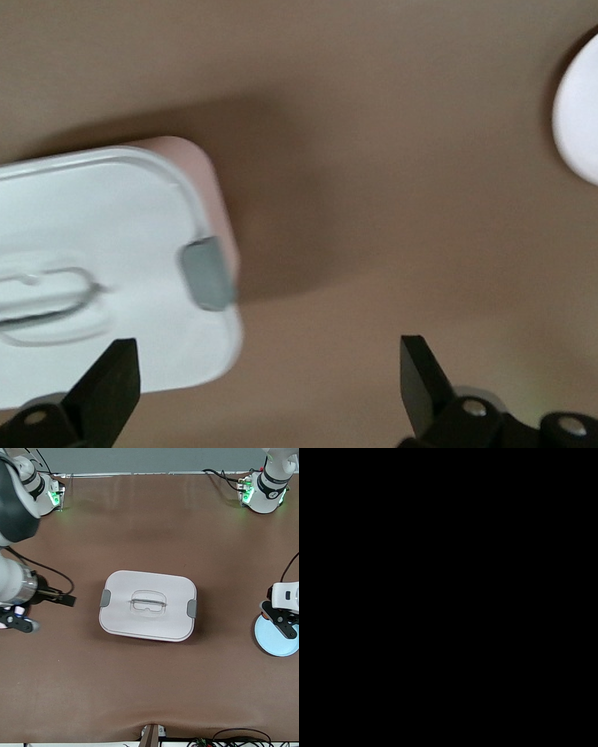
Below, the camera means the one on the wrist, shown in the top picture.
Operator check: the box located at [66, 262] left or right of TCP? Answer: Left.
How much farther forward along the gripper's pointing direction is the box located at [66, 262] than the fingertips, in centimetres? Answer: 20.8 cm.
